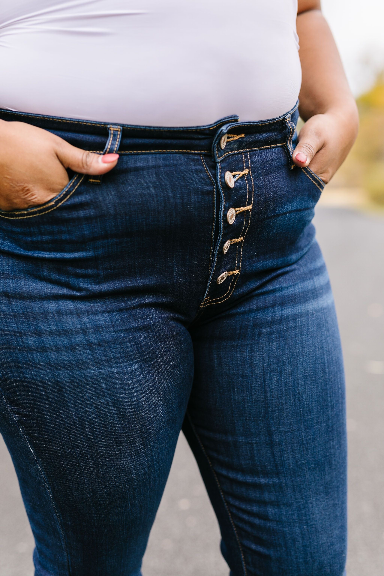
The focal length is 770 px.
So how far away from us is the point at column 204, row 223 in this picture? (Unit: millimeters)
881 millimetres
What's the distance to the belt loop seen at column 109, row 148 from the camera position? (Unit: millimeters)
843 millimetres
depth of the point at column 221, row 56
(Unit: millimeters)
868 millimetres
